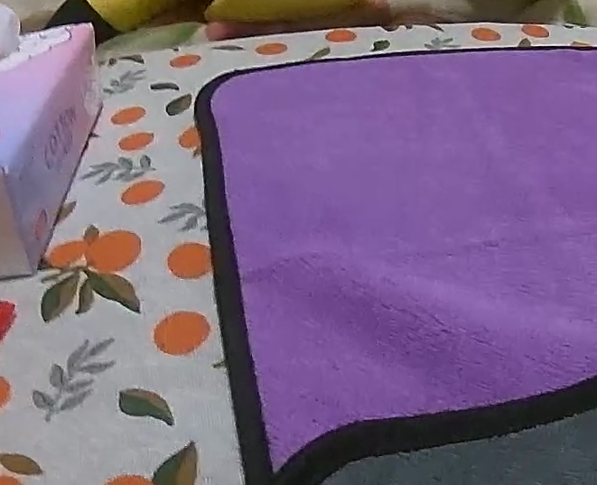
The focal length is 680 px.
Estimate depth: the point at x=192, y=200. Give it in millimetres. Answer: 303mm or so.
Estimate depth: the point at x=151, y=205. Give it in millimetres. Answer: 302mm or so.
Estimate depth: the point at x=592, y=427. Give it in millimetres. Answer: 177mm or so.
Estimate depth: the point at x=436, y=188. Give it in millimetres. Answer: 294mm or so.
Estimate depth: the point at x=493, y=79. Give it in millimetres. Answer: 384mm or so.
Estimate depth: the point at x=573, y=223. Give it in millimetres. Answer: 272mm or so.
